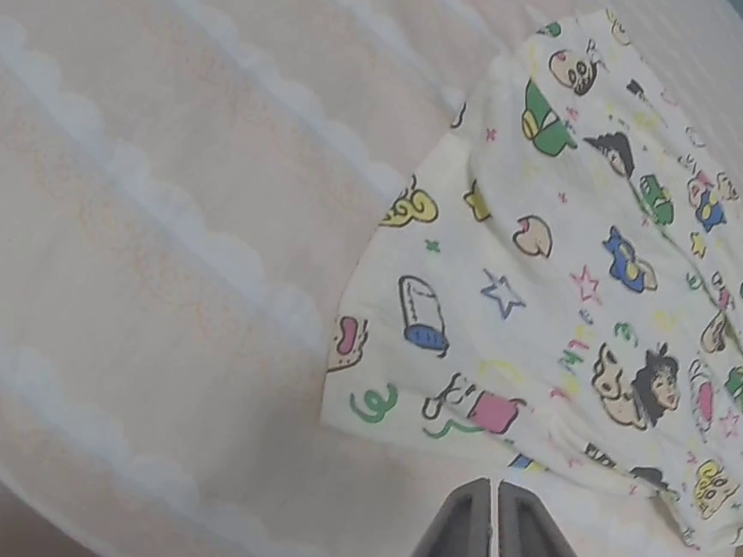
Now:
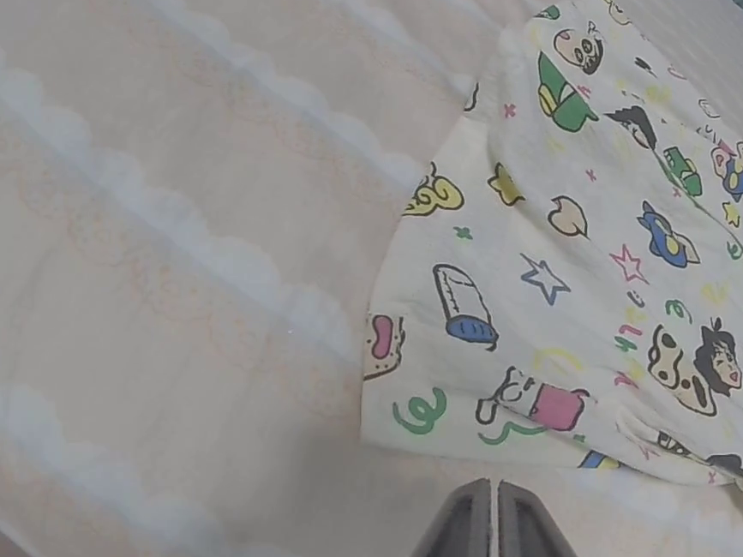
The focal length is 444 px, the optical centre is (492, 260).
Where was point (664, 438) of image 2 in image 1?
[592, 449]
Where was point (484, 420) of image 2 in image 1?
[429, 416]
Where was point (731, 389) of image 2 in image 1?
[666, 410]
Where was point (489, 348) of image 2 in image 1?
[440, 355]
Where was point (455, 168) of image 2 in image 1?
[434, 182]
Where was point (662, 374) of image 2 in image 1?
[605, 385]
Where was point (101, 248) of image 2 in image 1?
[107, 233]
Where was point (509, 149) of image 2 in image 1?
[486, 169]
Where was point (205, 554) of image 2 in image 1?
[177, 507]
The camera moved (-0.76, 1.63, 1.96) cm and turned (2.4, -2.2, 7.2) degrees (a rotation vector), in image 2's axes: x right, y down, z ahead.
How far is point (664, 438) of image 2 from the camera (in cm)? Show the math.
Match in image 1: (592, 449)
Lens distortion: too large to triangulate
Estimated depth ~ 18.8 cm
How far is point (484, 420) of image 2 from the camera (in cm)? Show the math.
Match in image 1: (429, 416)
Lens distortion: small
Corrected for the turn = (429, 416) rotated by (-2.4, 2.2, -7.2) degrees = (467, 442)
Disparity in y = 442 - 420 = 22 px
Pixels from centre = 442 - 260 = 182 px
Depth = (focal length * move down - pixels from centre * move ahead) / disparity = (444 * 1.63 - 182 * 1.96) / 22 = (723.72 - 356.72) / 22 = 367 / 22 = 16.7 cm
